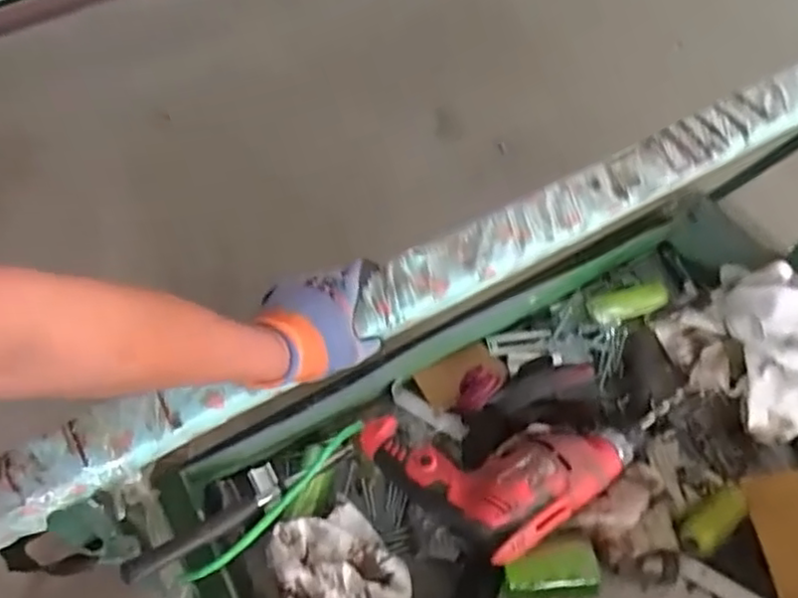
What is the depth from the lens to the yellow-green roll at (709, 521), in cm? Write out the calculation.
Edges: (685, 549), (743, 491)
Real size parallel to the image plane ≈ 8.0 cm
Size in the image = sqrt((743 - 685)^2 + (549 - 491)^2) = 82 px
Focal length ≈ 660 px
Depth = focal length * real size / size in the image = 660 * 8.0 / 82 = 64.4 cm
